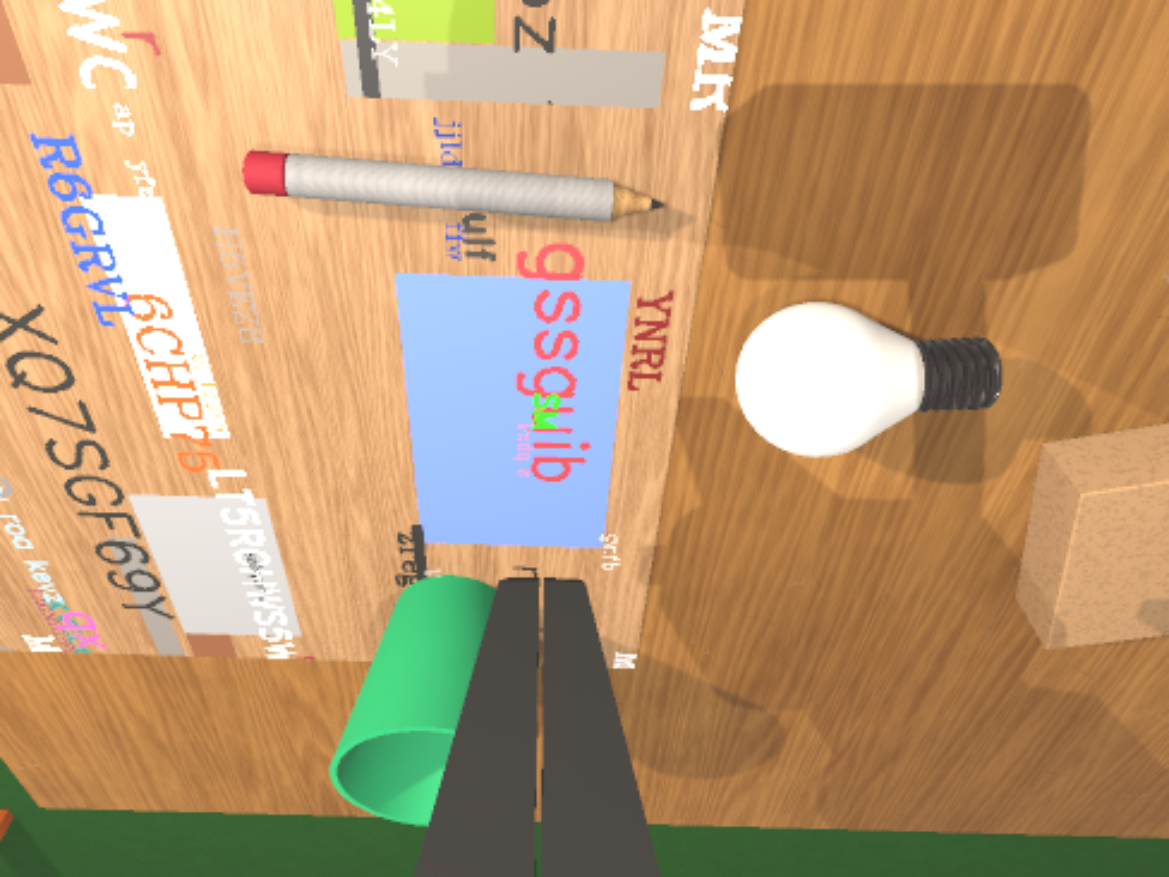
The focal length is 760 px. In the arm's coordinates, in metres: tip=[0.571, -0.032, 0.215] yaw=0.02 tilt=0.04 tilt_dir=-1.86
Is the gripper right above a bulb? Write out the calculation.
Bulb: pixel (853, 377)
Where the gripper would land: (552, 202)
Gap right in the image ≈ 0.096 m
Gap up in the image ≈ -0.042 m
Image right, in the arm's axes = (cos(yaw), sin(yaw)) = (cos(0.02), sin(0.02)) = (1.000, 0.020)
Image up, in the arm's axes = (-sin(yaw), cos(yaw)) = (-0.020, 1.000)
Move = gap right * image right + gap up * image up = 0.096 * (1.000, 0.020) + (-0.042) * (-0.020, 1.000) = (0.097, -0.040) m
Target = tip + move = (0.571, -0.032) + (0.097, -0.040) = (0.668, -0.072) m
Distance to move = sqrt(0.097^2 + (-0.040)^2) = 0.105 m
Lined up (within 0.02 m)? 0.105 >= 0.02, so no
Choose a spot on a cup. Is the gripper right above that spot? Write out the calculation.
Cup: pixel (413, 698)
Where the gripper would land: (552, 202)
Gap right in the image ≈ -0.053 m
Gap up in the image ≈ -0.191 m
Image right, in the arm's axes = (cos(yaw), sin(yaw)) = (cos(0.02), sin(0.02)) = (1.000, 0.020)
Image up, in the arm's axes = (-sin(yaw), cos(yaw)) = (-0.020, 1.000)
Move = gap right * image right + gap up * image up = -0.053 * (1.000, 0.020) + (-0.191) * (-0.020, 1.000) = (-0.049, -0.192) m
Target = tip + move = (0.571, -0.032) + (-0.049, -0.192) = (0.522, -0.224) m
Distance to move = sqrt((-0.049)^2 + (-0.192)^2) = 0.198 m
Lined up (within 0.02 m)? 0.198 >= 0.02, so no
